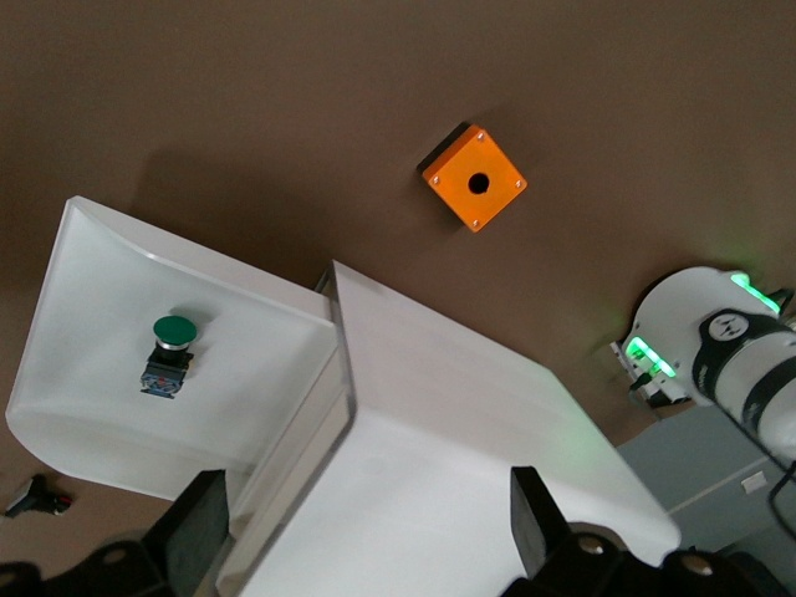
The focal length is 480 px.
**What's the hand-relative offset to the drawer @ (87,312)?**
left by 29.2 cm, up by 1.3 cm, forward by 30.8 cm

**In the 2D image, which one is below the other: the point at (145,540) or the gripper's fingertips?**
the point at (145,540)

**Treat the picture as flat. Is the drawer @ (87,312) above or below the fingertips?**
above

